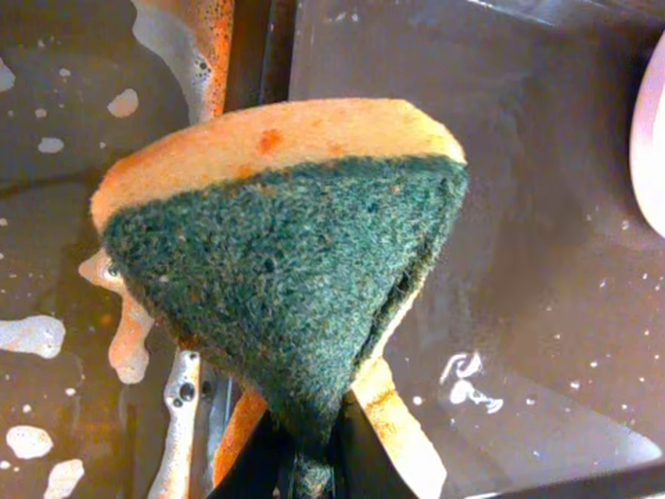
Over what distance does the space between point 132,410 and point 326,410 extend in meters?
0.138

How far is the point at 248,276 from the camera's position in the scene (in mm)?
68

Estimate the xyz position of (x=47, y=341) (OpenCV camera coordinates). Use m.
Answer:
(-0.108, 0.035, 0.166)

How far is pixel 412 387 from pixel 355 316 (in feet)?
0.589

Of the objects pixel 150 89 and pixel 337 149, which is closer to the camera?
pixel 337 149

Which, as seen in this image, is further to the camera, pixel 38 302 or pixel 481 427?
pixel 481 427

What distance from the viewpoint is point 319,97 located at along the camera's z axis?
19.4 cm

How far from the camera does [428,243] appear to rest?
0.073 meters

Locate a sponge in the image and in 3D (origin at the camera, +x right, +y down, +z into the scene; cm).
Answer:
(276, 264), at (-0.8, 0.2, 6.7)

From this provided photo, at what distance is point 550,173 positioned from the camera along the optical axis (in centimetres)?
25.3

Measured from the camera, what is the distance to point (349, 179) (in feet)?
0.214

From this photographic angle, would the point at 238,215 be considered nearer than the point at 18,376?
Yes

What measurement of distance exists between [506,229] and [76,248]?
207 millimetres

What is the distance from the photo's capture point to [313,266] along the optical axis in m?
0.068

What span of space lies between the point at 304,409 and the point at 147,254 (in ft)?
0.117

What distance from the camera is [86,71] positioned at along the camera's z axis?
158 millimetres

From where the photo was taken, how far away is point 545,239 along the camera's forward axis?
259 mm

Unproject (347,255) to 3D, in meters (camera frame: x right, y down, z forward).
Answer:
(0.002, 0.001, 0.069)
